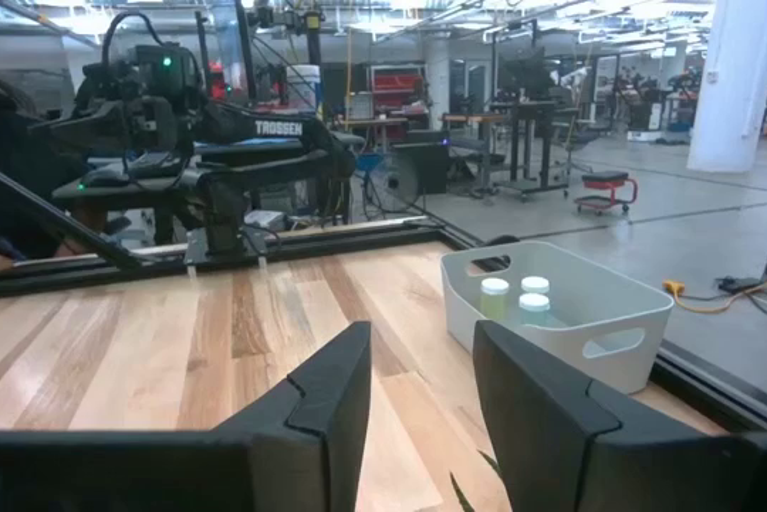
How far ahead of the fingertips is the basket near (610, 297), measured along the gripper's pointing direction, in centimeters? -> 31 centimeters
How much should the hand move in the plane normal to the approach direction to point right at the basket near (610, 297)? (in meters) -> Right by 0.21 meters, down by 0.14 meters
